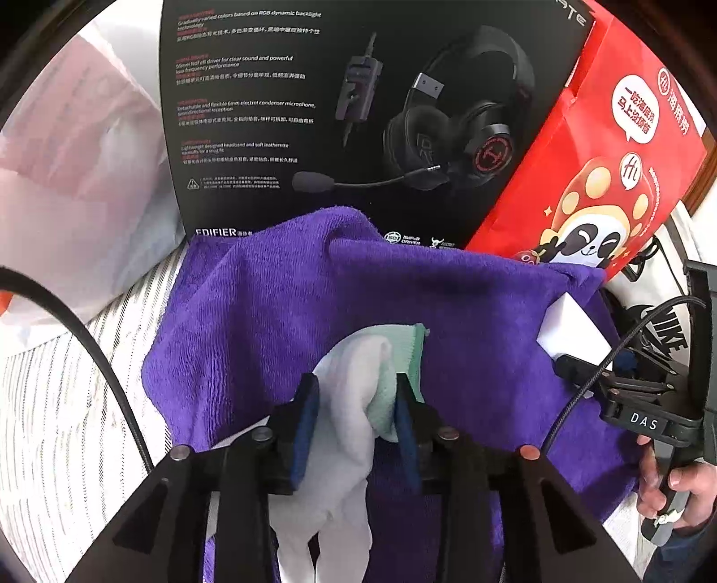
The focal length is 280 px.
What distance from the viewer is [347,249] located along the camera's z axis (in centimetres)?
14.5

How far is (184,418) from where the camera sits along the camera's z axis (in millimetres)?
94

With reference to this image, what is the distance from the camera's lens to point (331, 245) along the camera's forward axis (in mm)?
142

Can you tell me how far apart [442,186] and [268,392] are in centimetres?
14.9

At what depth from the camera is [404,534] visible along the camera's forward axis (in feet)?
0.33

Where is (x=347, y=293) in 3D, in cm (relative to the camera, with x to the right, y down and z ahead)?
(-0.3, -1.0, 14.9)

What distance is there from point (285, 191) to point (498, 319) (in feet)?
0.55

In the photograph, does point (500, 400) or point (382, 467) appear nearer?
point (382, 467)

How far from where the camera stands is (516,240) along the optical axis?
0.581ft

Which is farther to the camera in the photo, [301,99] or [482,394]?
[482,394]

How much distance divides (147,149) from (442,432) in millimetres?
191

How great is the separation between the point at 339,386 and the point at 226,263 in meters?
0.08

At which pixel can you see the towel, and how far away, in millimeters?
[269, 314], 130 millimeters

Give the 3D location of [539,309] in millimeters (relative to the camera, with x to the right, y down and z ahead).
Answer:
(158, -2, 197)

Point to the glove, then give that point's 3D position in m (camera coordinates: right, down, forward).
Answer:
(345,431), at (-0.003, 0.042, 0.090)

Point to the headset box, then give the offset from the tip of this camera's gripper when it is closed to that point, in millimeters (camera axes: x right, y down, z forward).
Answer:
(314, 112), offset (-19, -128, -26)

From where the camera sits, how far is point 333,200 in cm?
15.1

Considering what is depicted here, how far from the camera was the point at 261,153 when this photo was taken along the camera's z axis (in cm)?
11.9

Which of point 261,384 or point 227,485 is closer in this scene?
point 227,485

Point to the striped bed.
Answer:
(54, 404)

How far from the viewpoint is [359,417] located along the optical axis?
0.09 meters
